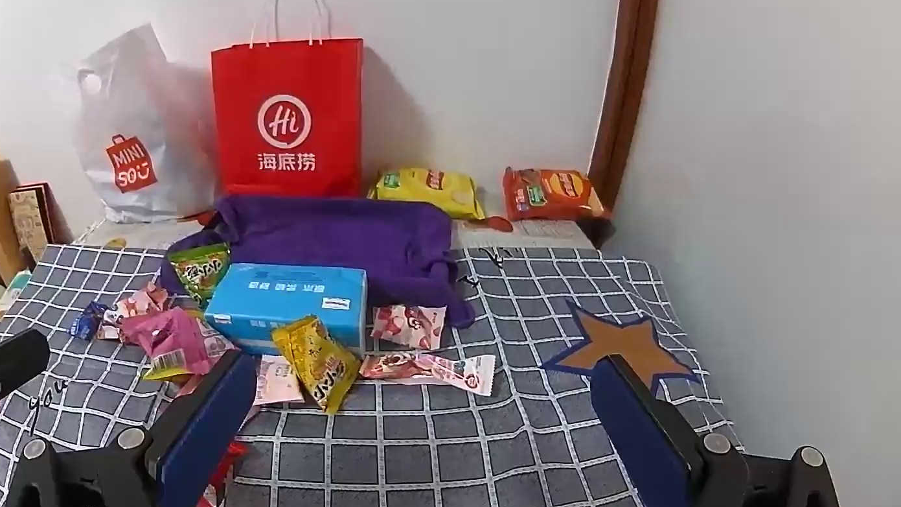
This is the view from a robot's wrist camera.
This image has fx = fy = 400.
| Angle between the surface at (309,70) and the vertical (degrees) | 1 |
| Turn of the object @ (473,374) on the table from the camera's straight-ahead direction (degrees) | 89 |
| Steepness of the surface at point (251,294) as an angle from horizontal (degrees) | 7 |
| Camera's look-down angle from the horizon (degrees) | 33 |
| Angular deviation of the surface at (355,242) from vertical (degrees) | 89 |
